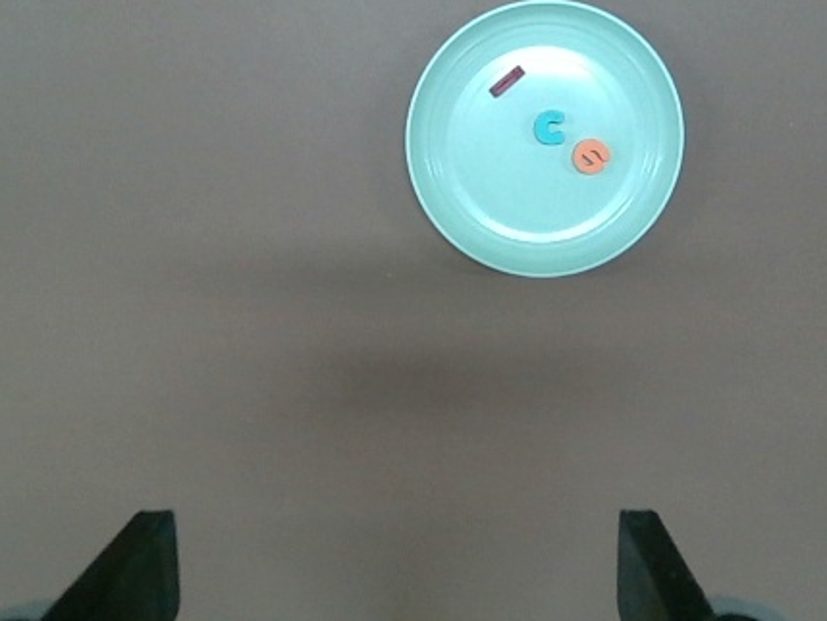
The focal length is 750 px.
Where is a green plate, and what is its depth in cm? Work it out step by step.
Position in the image: (490, 215)
Endpoints: (405, 137), (683, 137)
Size in pixels = 683 - 405 = 278 px
Actual size: about 19.7 cm
Depth = focal length * actual size / size in pixels = 750 * 19.7 / 278 = 53.1 cm
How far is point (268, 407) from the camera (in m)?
0.599
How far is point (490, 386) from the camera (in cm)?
59.1
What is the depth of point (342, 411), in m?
0.598
